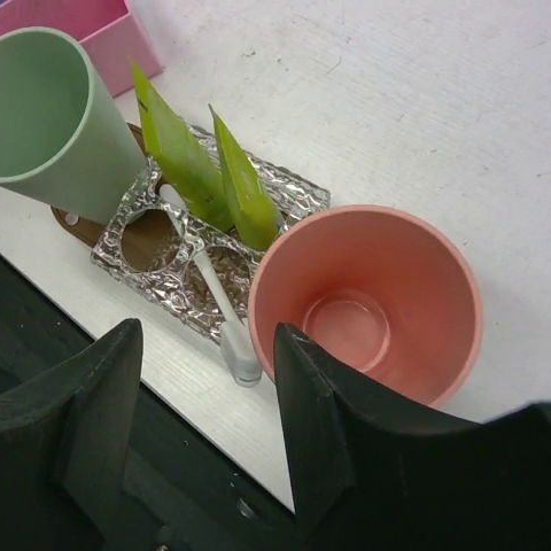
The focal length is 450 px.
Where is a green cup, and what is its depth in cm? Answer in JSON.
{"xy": [37, 129], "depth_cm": 29.6}
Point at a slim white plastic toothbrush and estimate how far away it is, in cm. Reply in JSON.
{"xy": [238, 352], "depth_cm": 20.7}
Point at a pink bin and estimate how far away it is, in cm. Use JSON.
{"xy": [106, 28], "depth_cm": 32.7}
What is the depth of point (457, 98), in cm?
33.3
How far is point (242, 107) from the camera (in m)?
0.371
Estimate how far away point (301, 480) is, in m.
0.103
